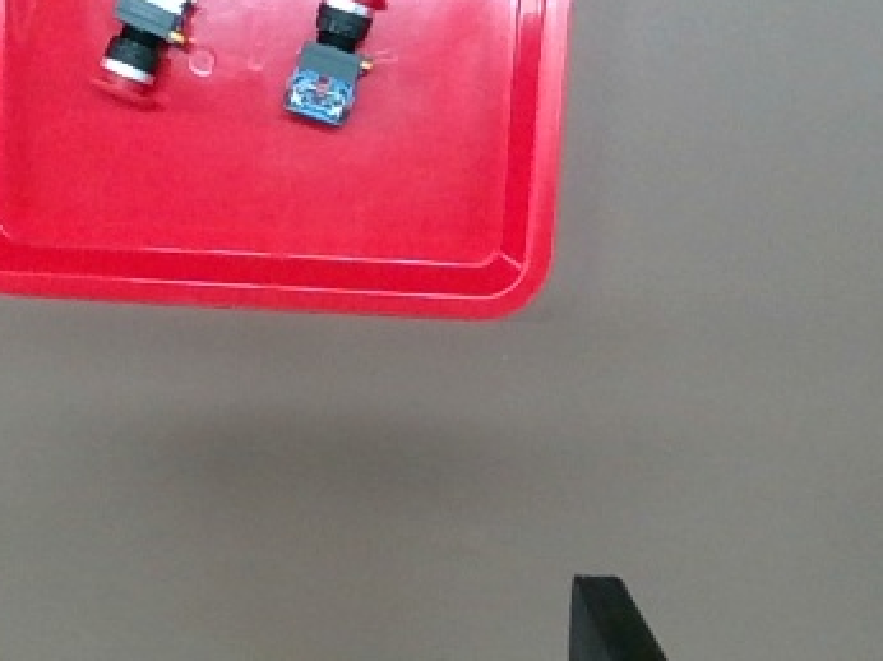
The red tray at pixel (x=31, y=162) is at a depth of 22 inches.
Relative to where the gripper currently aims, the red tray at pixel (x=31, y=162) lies 7 inches to the left and 2 inches up.
